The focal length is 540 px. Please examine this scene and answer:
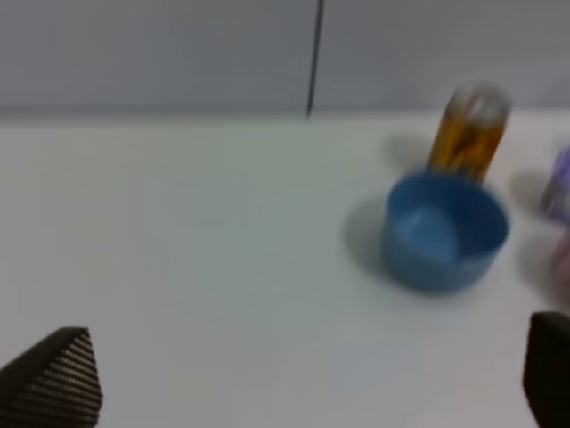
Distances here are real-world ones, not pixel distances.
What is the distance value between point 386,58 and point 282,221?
0.248 meters

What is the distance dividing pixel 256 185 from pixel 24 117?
278mm

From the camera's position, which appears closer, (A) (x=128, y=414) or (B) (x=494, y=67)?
(A) (x=128, y=414)

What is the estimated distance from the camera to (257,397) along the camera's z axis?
0.392 m

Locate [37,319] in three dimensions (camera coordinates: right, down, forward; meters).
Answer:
(-0.194, 0.079, 0.421)

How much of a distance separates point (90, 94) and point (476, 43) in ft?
1.469

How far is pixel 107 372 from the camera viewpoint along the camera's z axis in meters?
0.394

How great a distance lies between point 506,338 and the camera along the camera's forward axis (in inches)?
17.68

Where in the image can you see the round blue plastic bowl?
[445, 232]

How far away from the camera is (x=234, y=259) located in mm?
485

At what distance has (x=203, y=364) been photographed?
0.406 metres

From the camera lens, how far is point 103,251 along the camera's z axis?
477 mm

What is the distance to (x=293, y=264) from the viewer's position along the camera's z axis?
1.596ft

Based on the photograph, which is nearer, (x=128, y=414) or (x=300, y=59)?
(x=128, y=414)

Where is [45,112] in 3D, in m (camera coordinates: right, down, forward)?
(-0.275, -0.118, 0.615)

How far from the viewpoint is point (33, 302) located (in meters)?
0.432

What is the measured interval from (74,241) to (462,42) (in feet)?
1.560
